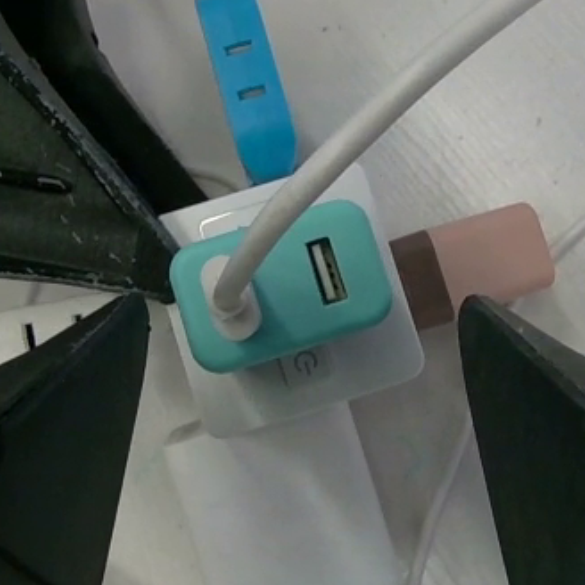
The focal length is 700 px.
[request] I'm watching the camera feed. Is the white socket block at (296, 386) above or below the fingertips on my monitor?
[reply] below
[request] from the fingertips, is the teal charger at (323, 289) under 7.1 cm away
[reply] yes
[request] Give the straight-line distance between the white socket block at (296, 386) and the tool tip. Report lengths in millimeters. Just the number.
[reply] 20
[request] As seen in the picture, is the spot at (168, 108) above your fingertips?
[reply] yes
